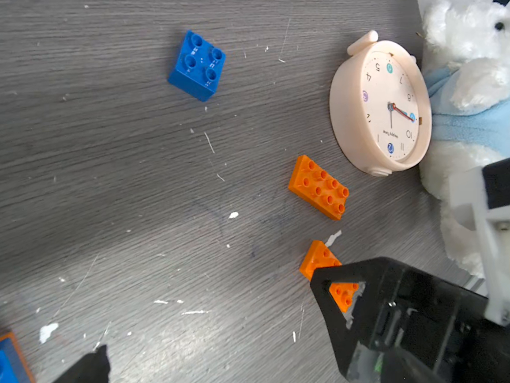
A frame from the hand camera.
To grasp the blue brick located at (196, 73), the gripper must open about 0.031 meters.
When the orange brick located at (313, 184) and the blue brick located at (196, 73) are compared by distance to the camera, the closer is the blue brick.
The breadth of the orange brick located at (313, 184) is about 0.031 meters.
